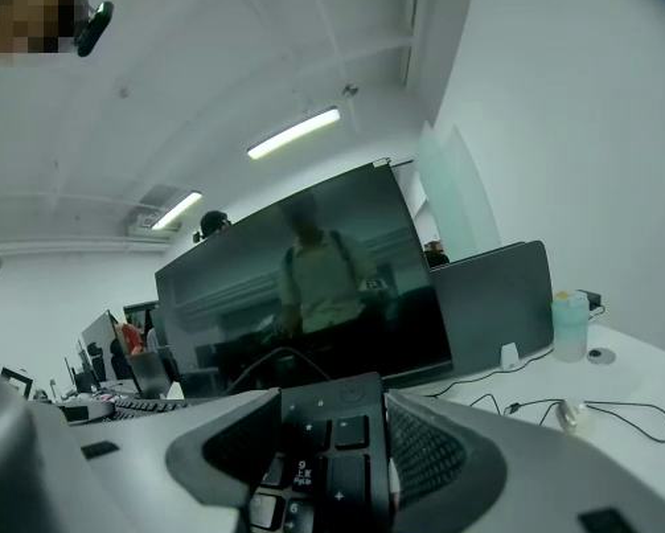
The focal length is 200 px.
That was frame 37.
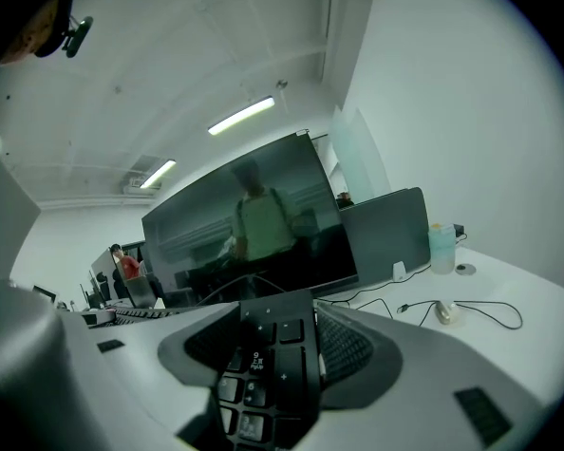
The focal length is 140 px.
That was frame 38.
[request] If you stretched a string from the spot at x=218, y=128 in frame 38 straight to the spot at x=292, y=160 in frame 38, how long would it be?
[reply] roughly 255.7 cm
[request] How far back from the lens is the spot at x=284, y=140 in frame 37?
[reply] I'd estimate 224.5 cm.
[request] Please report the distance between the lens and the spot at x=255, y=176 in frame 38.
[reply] Maybe 31.6 cm.
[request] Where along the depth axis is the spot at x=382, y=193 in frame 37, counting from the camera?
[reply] I'd say 31.1 cm.
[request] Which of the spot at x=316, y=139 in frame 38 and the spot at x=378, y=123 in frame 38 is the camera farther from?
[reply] I'd go with the spot at x=316, y=139 in frame 38.
